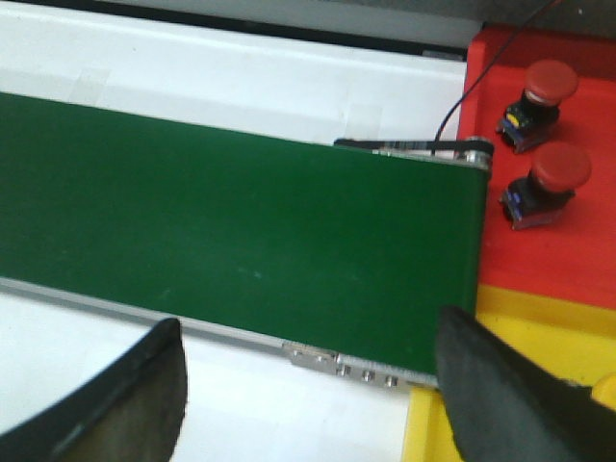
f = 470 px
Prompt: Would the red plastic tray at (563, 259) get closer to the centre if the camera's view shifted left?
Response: no

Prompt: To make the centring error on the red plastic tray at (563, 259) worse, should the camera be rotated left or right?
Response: left

